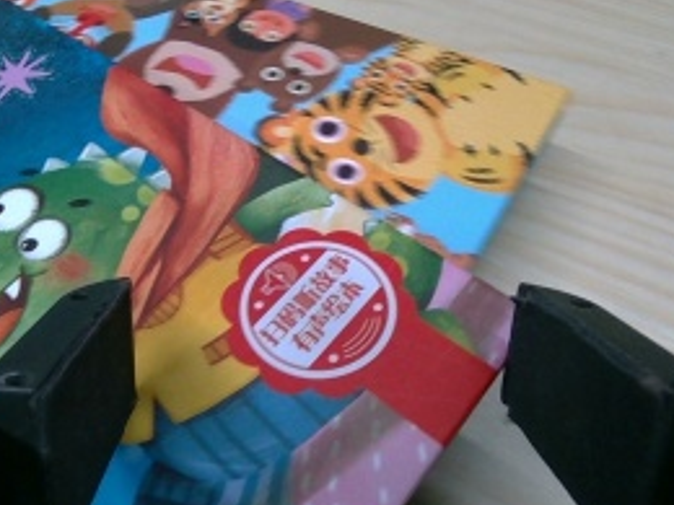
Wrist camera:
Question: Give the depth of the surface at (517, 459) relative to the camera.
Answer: About 13.3 cm

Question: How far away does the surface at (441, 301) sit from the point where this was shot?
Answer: About 10.2 cm

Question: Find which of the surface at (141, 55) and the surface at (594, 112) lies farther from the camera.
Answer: The surface at (594, 112)

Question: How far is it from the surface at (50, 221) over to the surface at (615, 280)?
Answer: About 14.2 cm

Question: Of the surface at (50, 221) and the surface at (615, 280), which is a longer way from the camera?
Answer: The surface at (615, 280)

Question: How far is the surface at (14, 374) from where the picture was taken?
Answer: About 5.9 cm

